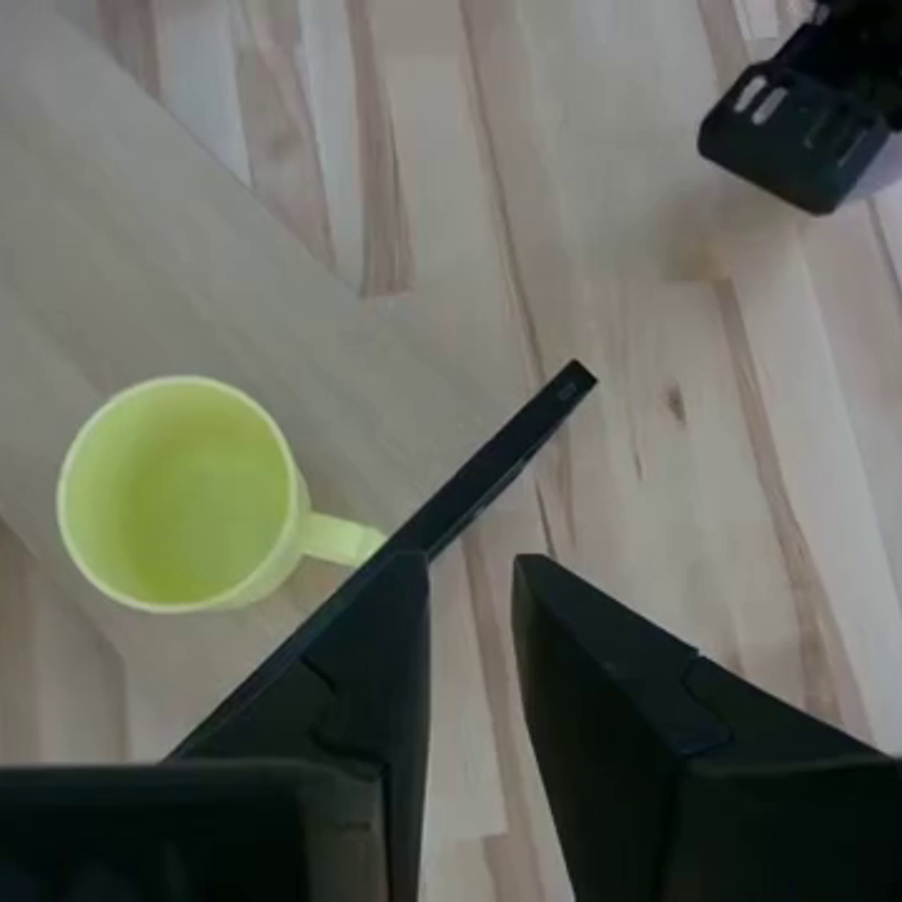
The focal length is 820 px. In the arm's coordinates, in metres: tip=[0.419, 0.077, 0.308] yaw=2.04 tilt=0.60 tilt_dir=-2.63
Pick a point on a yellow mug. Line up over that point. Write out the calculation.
Yellow mug: pixel (191, 524)
Spot straight below the gripper: (454, 632)
Offset right in the image ≈ -0.119 m
Offset up in the image ≈ 0.046 m
Image right, in the arm's axes = (cos(yaw), sin(yaw)) = (cos(2.04), sin(2.04)) = (-0.452, 0.892)
Image up, in the arm's axes = (-sin(yaw), cos(yaw)) = (-0.892, -0.452)
Move = offset right × image right + offset up × image up = -0.119 × (-0.452, 0.892) + 0.046 × (-0.892, -0.452) = (0.013, -0.127) m
Target = tip + move = (0.419, 0.077) + (0.013, -0.127) = (0.432, -0.050) m
Distance to move = √(0.013² + (-0.127)²) = 0.128 m
Already lined up (within 0.02 m)? 0.128 ≥ 0.02, so no
